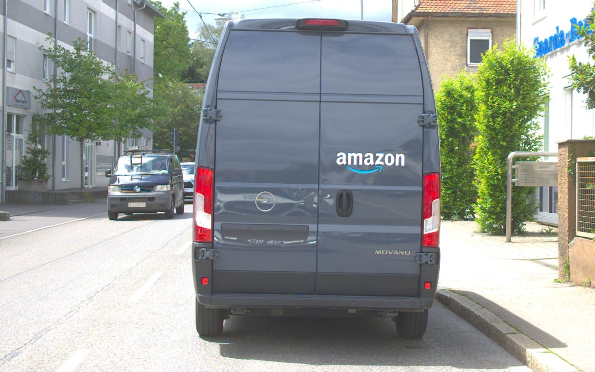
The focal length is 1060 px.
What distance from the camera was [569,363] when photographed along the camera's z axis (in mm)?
7878

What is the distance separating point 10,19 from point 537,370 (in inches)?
1358

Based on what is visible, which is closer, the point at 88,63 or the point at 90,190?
the point at 88,63

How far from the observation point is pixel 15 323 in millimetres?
10122

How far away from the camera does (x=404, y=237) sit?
27.1ft

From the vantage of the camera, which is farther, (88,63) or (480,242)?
(88,63)

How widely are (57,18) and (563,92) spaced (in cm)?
2626

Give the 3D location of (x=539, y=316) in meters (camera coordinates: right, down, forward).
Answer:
(2.32, 1.27, 10.11)

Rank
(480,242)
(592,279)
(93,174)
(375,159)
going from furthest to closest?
(93,174) → (480,242) → (592,279) → (375,159)

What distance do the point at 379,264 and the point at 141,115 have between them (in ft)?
116

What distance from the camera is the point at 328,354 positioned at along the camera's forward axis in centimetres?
875

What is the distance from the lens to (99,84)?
1675 inches

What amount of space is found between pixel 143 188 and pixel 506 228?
40.5 ft

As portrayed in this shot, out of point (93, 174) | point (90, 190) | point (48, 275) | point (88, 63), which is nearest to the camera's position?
point (48, 275)

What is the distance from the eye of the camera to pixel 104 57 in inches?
1731

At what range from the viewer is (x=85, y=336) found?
368 inches

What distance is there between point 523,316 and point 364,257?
103 inches

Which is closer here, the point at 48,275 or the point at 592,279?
the point at 592,279

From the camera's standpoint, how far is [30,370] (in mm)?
7851

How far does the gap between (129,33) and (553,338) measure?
51.4 meters

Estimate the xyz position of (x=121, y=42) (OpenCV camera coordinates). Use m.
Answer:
(-9.19, -7.31, 56.06)

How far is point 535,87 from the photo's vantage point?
21.3 m

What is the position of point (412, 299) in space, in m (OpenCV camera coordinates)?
(0.91, 0.91, 8.31)
